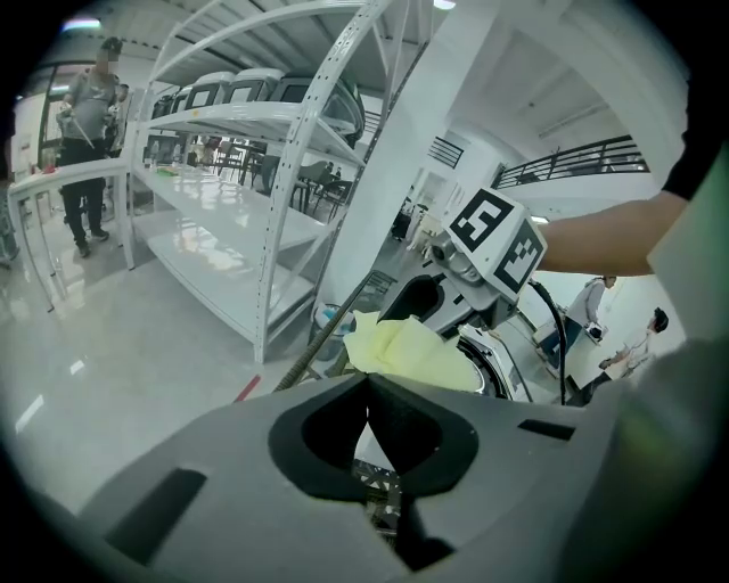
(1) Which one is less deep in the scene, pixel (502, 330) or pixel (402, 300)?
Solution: Pixel (402, 300) is closer.
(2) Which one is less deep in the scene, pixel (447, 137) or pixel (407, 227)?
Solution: Pixel (407, 227) is closer.
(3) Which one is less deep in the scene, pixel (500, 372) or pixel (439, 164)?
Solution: Pixel (500, 372) is closer.
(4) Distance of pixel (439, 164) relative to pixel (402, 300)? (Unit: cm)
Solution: Roughly 628 centimetres.
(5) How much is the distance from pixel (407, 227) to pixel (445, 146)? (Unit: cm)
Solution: Roughly 385 centimetres in a straight line.
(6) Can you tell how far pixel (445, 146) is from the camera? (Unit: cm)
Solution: I'd say 434 centimetres.
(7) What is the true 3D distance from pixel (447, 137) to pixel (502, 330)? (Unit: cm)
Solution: My estimate is 597 centimetres.
